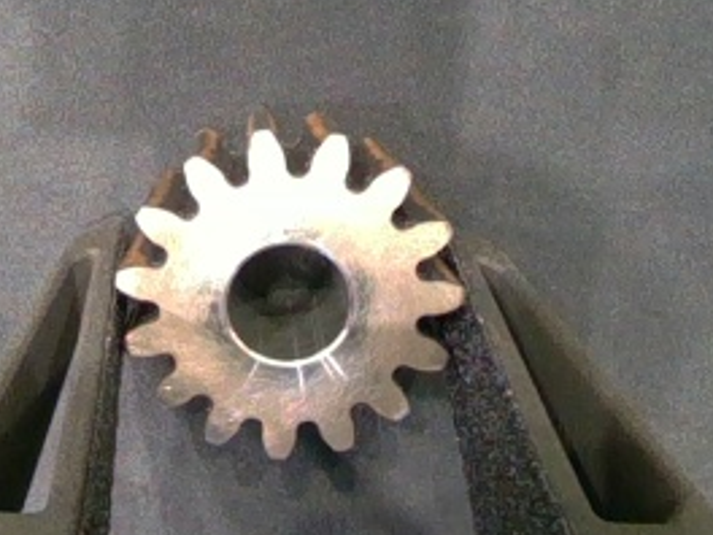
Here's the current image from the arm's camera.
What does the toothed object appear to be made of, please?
It appears to be made of shiny metal.

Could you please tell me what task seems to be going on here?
Gripping or picking up a gear

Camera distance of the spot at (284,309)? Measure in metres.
0.121

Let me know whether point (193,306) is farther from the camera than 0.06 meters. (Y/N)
Y

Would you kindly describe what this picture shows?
A shiny metal gear with a round hole in its centre sits between two dark gripper fingers, against a plain grey background.

